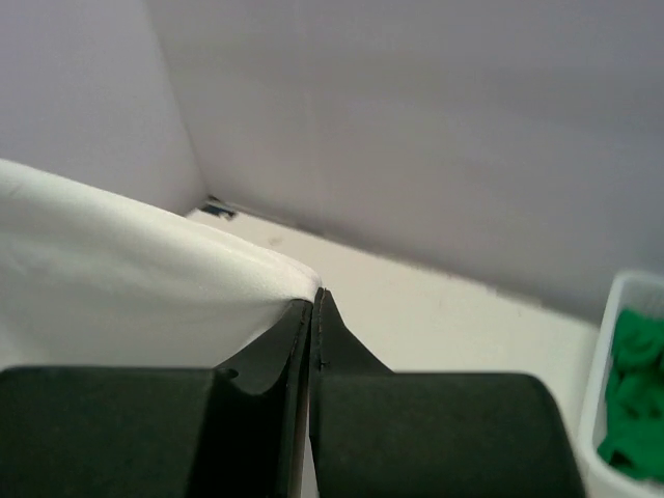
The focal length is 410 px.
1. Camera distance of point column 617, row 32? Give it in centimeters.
~46.0 cm
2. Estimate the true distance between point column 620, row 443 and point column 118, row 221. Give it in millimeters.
~563 mm
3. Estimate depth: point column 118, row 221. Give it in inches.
~6.5 in
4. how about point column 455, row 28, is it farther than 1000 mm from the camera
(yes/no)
no
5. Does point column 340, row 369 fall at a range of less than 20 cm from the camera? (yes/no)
yes
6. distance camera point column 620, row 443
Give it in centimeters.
~46.2 cm
